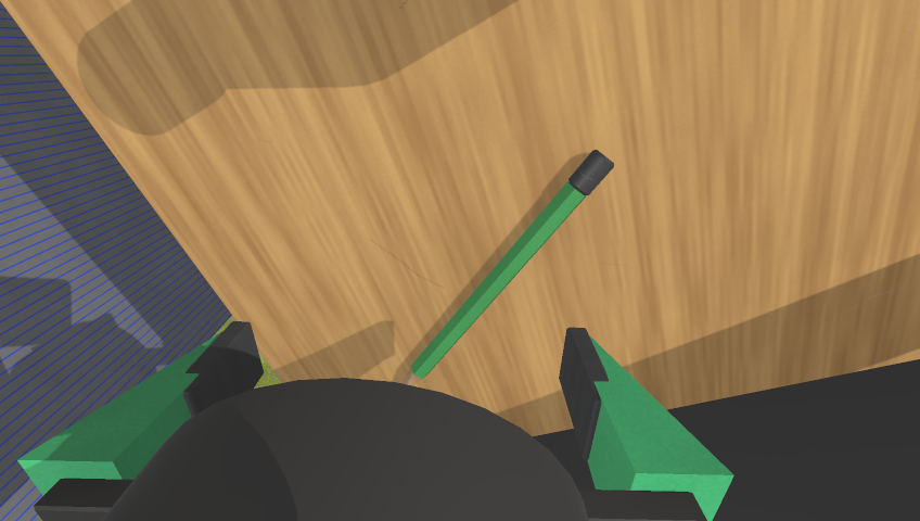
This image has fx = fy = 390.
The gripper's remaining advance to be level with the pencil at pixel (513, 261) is 1.9 in.
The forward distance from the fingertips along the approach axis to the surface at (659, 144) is 2.2 in.
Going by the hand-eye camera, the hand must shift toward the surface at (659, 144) up.
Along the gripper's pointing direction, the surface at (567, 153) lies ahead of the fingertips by 2.2 in.
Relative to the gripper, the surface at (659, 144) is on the right.
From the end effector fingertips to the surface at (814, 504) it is 14.2 in.
